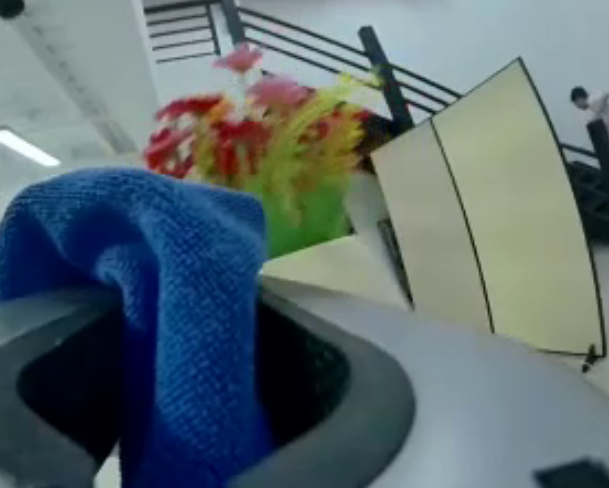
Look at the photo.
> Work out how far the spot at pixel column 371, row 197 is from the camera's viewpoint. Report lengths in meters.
4.85 m
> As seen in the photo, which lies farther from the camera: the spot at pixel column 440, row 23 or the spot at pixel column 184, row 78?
The spot at pixel column 440, row 23
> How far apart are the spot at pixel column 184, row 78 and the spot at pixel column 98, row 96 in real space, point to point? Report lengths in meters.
0.90 m
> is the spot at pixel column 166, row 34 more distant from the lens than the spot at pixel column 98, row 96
Yes
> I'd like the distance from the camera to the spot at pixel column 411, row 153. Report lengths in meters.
2.96 m
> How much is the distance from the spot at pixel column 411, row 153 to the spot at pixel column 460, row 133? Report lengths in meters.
0.58 m
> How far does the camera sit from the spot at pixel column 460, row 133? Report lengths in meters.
2.42 m
